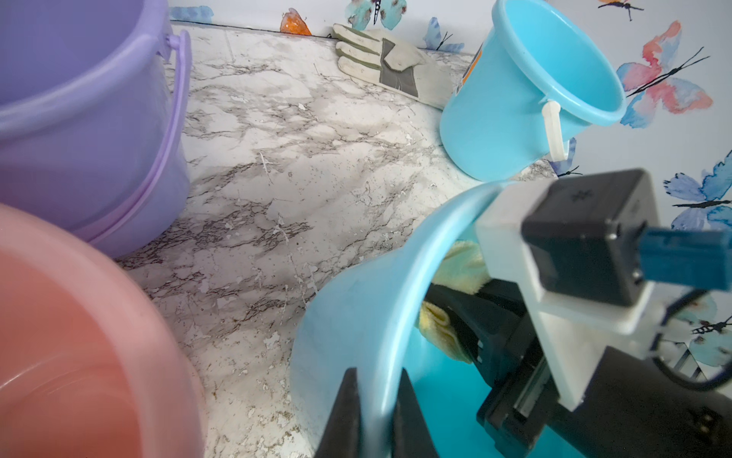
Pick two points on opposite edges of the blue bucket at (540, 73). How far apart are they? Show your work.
Actual size ≈ 15.9 cm
Edge pixels: (490, 32), (549, 147)
Size in pixels = √((549 - 490)² + (147 - 32)²) = 129 px
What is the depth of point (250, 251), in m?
0.28
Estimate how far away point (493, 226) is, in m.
0.10
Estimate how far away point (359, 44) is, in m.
0.48
